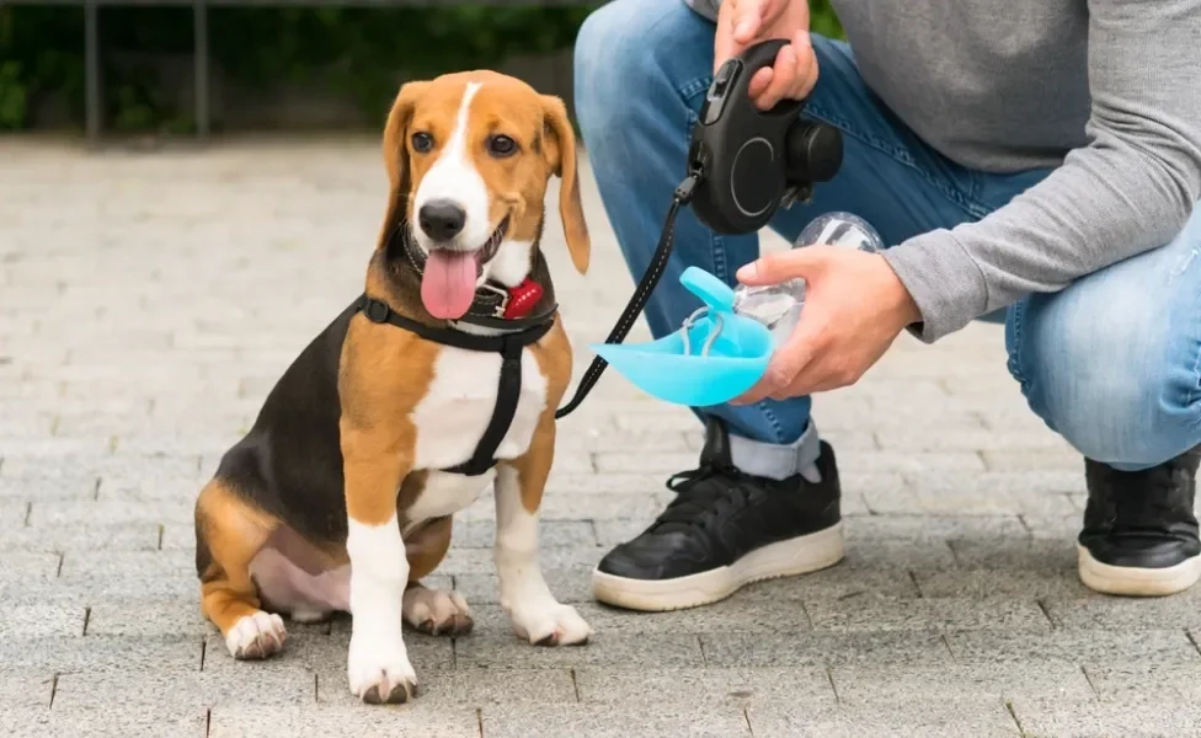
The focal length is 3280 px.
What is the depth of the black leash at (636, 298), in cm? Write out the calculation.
Endpoints: (698, 173), (568, 414)
True span ≈ 42.5 cm
Span in the image = √((698 − 568)² + (414 − 173)²) = 274 px
Depth = focal length × true span ÷ span in the image = 3280 × 42.5 ÷ 274 = 508.8 cm
